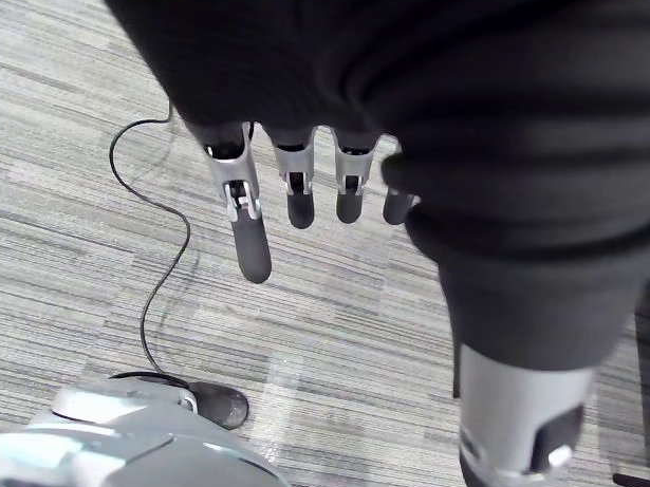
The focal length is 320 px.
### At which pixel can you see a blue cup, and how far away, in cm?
No blue cup in view, so I can't say.

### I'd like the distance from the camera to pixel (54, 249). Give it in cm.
around 54.8 cm

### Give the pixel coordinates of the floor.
(55, 280)

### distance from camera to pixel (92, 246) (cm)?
around 56.2 cm

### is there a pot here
no

